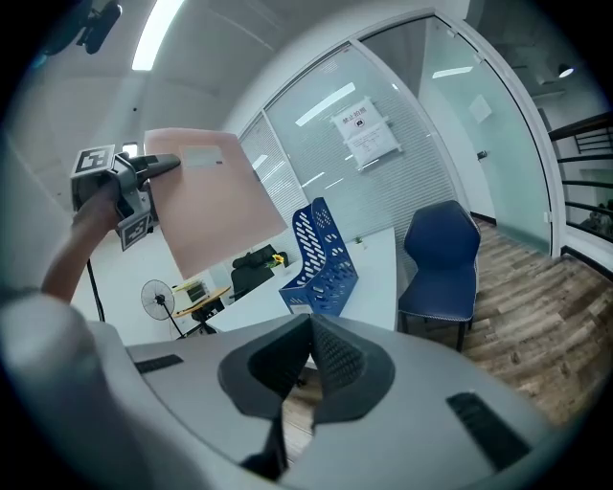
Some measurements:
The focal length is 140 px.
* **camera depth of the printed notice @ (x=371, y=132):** 83.2 centimeters
